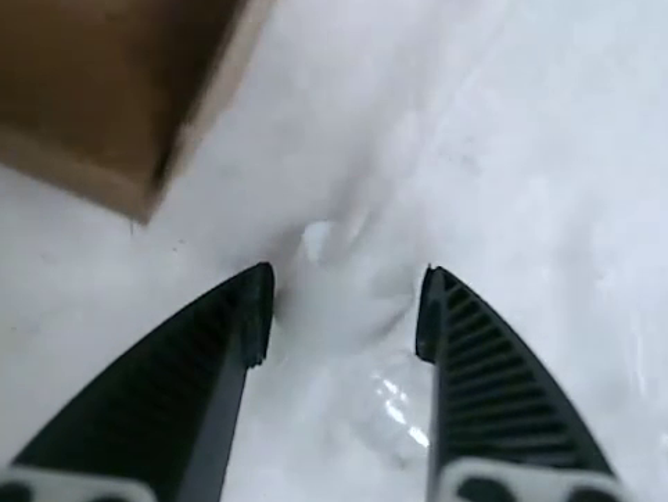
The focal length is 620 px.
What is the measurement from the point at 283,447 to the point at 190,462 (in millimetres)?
93

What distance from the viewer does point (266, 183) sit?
0.149m

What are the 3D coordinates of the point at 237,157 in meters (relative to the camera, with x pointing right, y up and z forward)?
(-0.023, 0.022, 0.147)

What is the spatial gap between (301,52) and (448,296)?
0.063 meters

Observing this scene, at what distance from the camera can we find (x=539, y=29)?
13.8cm

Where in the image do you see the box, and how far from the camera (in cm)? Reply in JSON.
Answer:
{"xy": [71, 15], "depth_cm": 13.8}

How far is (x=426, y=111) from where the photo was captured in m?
0.144

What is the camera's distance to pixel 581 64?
0.464 ft

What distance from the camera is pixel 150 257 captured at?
6.11 inches

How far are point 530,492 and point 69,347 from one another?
12.6 cm

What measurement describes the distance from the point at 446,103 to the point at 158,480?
0.333 ft

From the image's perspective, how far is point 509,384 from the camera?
10.3 centimetres

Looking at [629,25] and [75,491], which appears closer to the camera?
[75,491]

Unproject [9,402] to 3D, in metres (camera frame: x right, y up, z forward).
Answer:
(-0.088, -0.041, 0.169)

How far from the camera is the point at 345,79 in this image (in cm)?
14.0

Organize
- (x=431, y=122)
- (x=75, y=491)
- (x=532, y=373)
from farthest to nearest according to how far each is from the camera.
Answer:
(x=431, y=122)
(x=532, y=373)
(x=75, y=491)

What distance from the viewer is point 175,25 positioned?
0.455ft
